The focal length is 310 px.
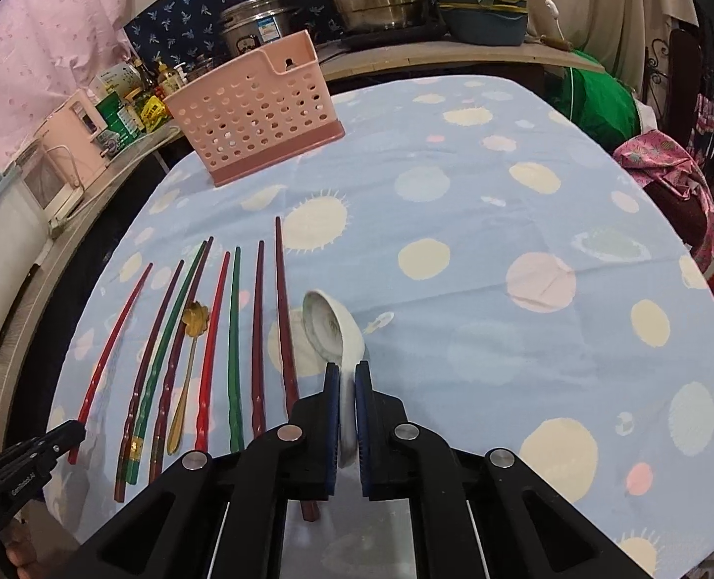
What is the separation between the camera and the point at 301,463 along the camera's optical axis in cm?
6.9

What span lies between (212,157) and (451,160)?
0.930ft

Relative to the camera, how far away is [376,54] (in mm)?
550

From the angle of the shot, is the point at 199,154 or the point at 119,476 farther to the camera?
the point at 199,154

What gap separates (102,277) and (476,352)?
467 millimetres

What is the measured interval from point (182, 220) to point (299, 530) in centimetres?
35.4

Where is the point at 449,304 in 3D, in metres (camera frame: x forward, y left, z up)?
(0.175, -0.054, -0.009)

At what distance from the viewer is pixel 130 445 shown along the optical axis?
166 mm

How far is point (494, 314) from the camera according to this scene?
0.532ft

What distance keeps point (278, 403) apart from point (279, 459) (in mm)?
106

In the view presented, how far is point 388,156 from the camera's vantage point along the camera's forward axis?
0.931ft

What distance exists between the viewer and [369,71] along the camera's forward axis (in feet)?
1.624

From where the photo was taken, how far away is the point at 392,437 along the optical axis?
7.4 centimetres

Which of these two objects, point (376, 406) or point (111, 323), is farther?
point (111, 323)

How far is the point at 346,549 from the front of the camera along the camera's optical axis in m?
0.108

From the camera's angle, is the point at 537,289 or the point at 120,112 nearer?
the point at 537,289

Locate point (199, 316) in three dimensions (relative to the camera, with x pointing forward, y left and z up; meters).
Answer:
(0.212, 0.120, -0.020)

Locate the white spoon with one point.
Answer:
[333, 328]
